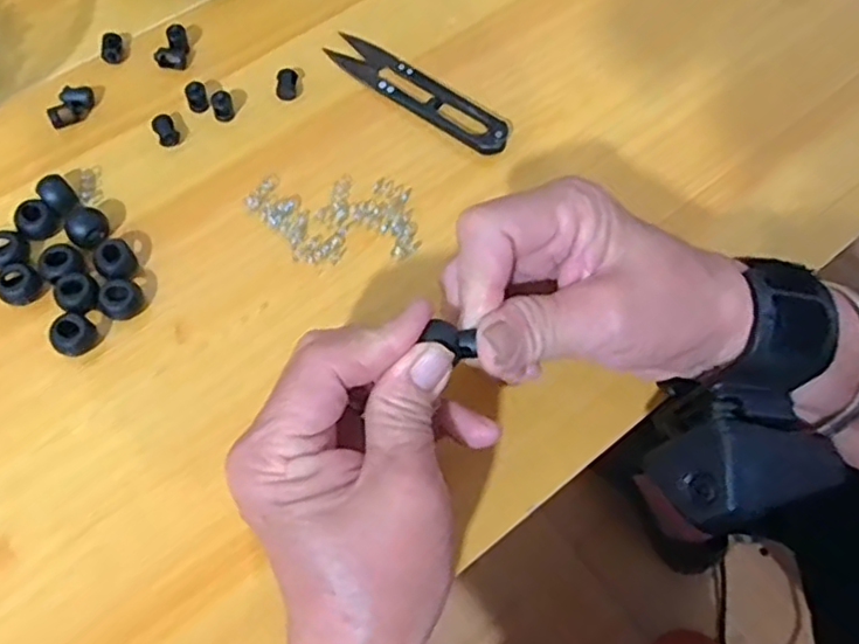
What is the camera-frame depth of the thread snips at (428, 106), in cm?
33.6
